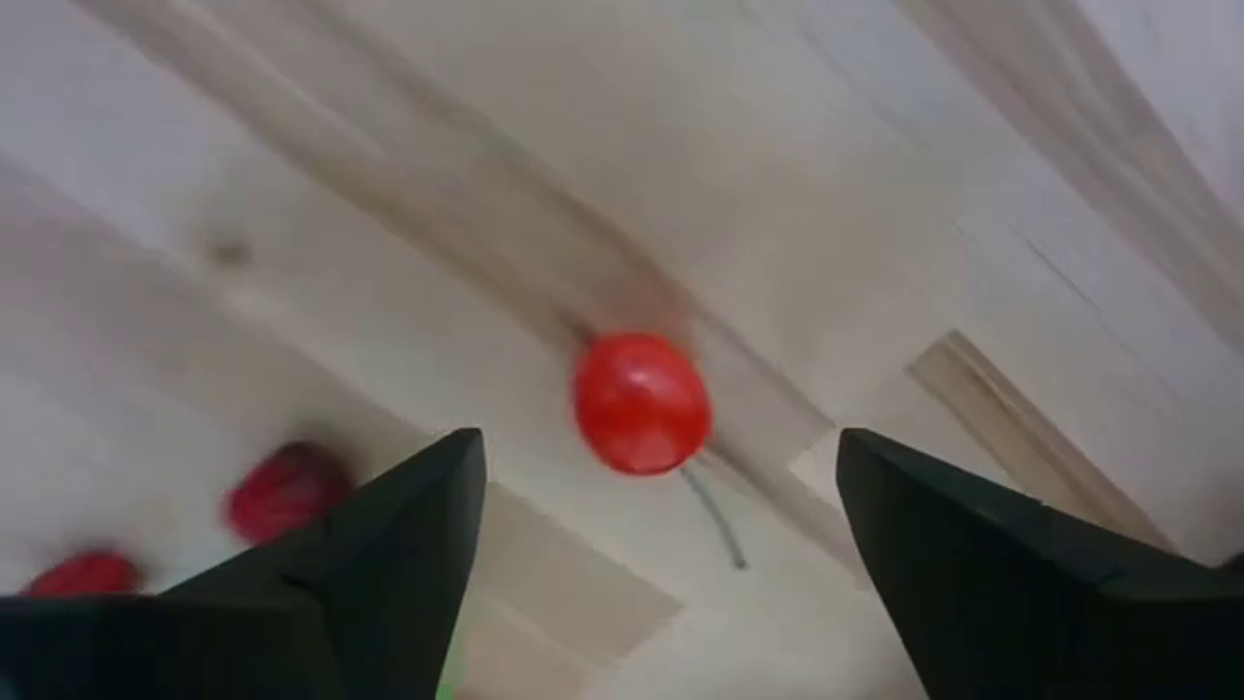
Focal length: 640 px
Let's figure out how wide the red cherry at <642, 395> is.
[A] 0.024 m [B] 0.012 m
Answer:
A
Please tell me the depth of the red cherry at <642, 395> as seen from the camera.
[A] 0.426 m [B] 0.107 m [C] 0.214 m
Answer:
B
